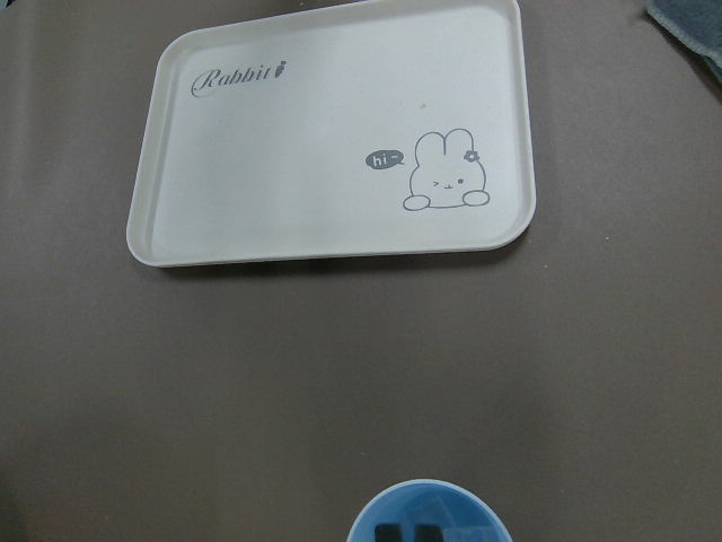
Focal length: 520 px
1. What is the direct line distance between the surface at x=607, y=365 and the surface at x=133, y=168, in centimetres? Round it. Format: JSON
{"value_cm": 39}
2. Tell me the distance from the viewpoint to the surface at x=494, y=454. I need it in centimetres. Round it. Format: JSON
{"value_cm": 31}
3. distance the surface at x=5, y=101 and the surface at x=678, y=238
I need it in centimetres. Round it. Format: JSON
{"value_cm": 60}
4. Is the surface at x=678, y=238 or the surface at x=5, y=101 the nearer one? Format: JSON
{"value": "surface at x=678, y=238"}
5. As seen in the photo, which lies farther from the camera: the surface at x=384, y=309 or the surface at x=133, y=168? Format: JSON
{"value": "surface at x=133, y=168"}
6. Need depth of the surface at x=643, y=193 from the camera. I need it in centimetres. Round it. Format: JSON
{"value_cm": 34}
